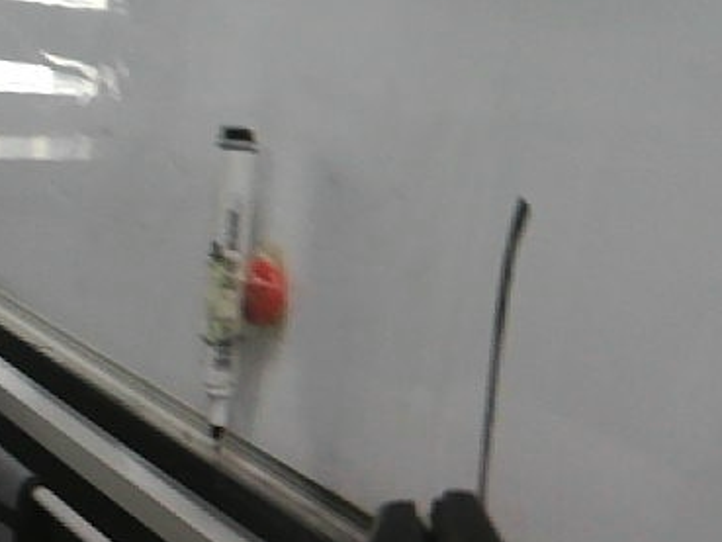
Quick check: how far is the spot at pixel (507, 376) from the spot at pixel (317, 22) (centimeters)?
approx. 16.1 cm
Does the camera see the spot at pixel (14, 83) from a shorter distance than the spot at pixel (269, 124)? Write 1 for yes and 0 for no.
0
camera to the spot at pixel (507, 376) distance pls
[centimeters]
approx. 32.5 cm
